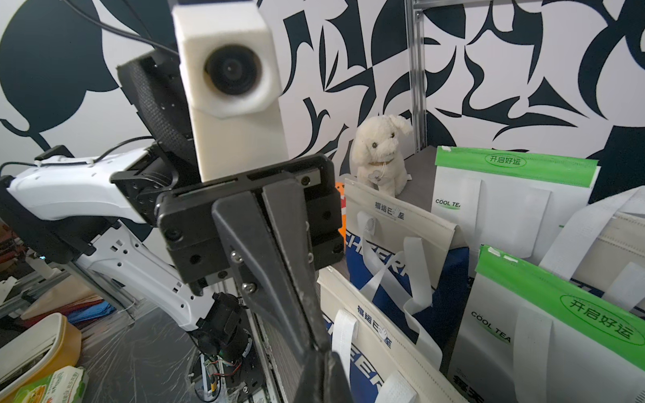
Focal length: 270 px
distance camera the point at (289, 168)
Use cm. About 16.4cm
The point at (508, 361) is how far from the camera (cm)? About 27.1cm
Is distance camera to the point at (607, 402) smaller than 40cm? Yes
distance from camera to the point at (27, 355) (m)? About 0.617m
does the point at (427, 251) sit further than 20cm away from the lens Yes
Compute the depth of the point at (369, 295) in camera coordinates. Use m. About 0.313m
